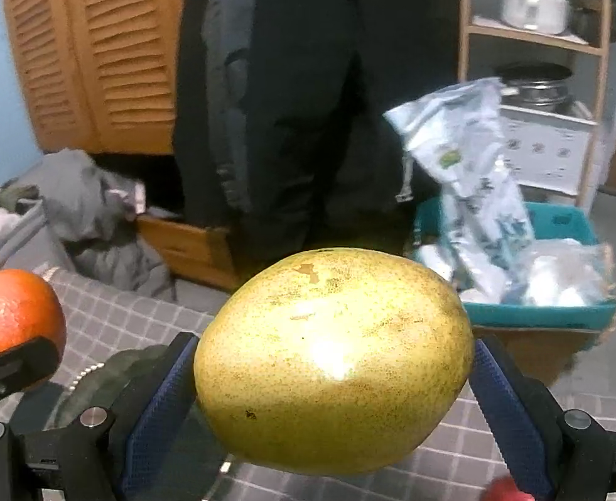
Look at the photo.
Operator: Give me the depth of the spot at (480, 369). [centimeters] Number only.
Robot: 9.9
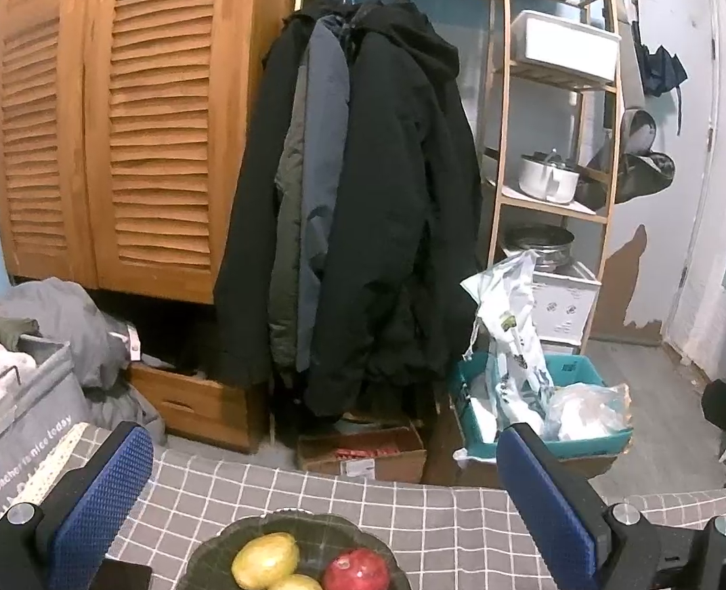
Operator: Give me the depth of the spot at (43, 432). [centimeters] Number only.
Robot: 44.8
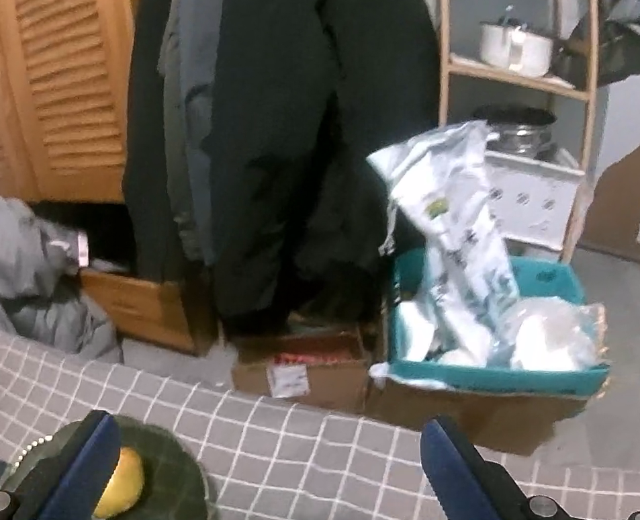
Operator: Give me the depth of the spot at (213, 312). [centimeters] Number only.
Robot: 99.4
